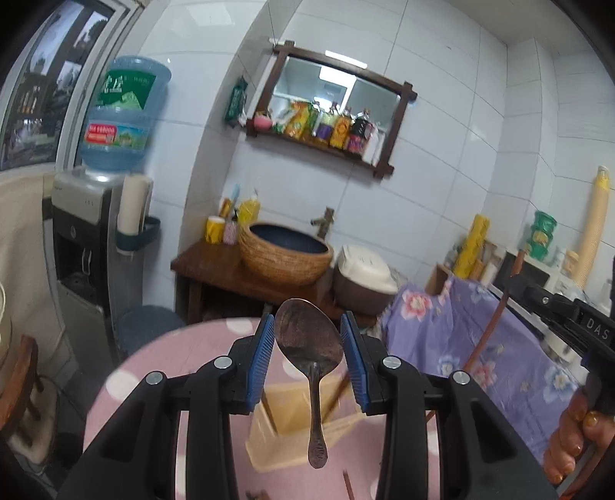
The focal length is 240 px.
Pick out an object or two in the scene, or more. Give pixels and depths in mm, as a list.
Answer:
- dark metal spoon [310, 360]: 105 mm

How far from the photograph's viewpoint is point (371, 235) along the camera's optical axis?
4.006ft

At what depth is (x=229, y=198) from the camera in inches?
43.82

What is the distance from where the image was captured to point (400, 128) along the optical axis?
1.03 meters

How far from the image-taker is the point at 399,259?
127.4cm

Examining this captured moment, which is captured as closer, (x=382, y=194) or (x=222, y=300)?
(x=222, y=300)

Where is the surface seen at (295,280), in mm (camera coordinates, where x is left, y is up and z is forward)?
(47, -81, 843)

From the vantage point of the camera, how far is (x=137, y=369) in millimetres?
317

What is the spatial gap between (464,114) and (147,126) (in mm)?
1588

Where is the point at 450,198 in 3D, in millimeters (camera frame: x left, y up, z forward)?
(-824, 345, 1159)

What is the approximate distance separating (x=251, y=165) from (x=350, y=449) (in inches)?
45.86

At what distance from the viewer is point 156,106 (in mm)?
544

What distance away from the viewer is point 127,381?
0.28 meters

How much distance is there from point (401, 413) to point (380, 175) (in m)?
1.17

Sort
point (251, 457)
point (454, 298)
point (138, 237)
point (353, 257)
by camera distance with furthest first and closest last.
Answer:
point (454, 298)
point (353, 257)
point (138, 237)
point (251, 457)

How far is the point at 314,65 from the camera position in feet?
2.98

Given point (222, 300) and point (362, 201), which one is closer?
point (222, 300)

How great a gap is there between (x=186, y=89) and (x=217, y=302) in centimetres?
88.0
